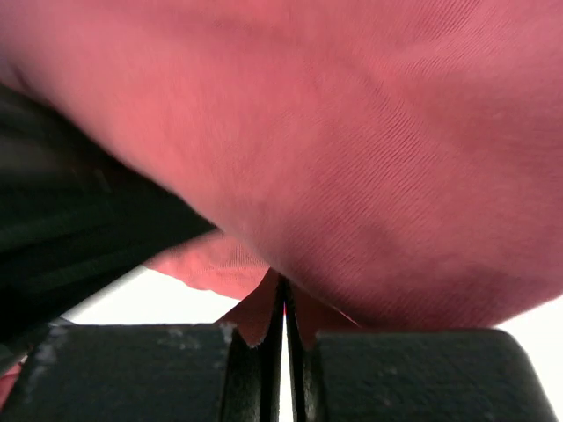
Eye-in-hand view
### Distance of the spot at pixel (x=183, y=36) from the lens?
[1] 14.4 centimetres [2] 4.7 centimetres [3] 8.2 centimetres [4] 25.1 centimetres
3

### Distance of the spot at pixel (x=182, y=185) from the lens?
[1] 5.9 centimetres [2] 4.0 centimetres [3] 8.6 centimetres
3

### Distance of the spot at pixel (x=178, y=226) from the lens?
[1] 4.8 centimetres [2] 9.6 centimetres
2

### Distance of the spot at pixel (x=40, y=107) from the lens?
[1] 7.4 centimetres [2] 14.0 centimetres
1

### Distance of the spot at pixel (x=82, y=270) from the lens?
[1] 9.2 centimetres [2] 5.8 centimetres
1

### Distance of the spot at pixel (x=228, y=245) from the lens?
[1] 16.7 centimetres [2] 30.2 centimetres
1

